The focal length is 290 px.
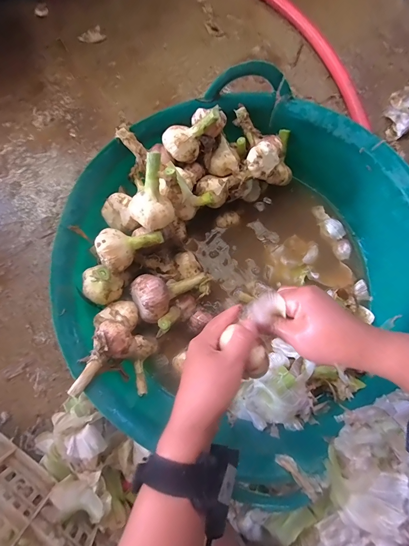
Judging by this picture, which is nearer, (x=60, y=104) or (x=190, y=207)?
(x=190, y=207)

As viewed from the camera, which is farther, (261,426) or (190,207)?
(190,207)

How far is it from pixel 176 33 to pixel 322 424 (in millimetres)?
950

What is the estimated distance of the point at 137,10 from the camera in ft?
2.61

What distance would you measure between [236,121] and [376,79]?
1.634ft

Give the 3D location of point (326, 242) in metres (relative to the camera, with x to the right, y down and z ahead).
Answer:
(0.224, -0.056, 0.539)

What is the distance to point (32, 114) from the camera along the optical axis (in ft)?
2.19

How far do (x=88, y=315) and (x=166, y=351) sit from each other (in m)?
0.14

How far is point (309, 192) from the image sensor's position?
557 mm

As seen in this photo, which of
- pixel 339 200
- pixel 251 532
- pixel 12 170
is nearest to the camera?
pixel 251 532

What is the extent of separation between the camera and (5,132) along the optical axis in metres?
0.65

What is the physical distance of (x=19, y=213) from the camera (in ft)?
1.95

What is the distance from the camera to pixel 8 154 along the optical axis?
2.083 ft

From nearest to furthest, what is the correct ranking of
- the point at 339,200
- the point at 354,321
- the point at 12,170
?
the point at 354,321 < the point at 339,200 < the point at 12,170

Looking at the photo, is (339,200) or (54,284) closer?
(54,284)

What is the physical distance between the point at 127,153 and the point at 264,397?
1.372 feet

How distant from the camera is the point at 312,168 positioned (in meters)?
0.54

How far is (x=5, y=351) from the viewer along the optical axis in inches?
20.70

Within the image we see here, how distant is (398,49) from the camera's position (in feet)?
2.55

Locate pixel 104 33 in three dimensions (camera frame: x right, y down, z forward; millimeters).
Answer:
(-253, -607, 744)

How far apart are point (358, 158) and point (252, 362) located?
1.299 feet

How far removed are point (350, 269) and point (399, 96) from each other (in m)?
0.50

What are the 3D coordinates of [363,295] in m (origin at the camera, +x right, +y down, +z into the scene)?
(0.275, 0.040, 0.507)
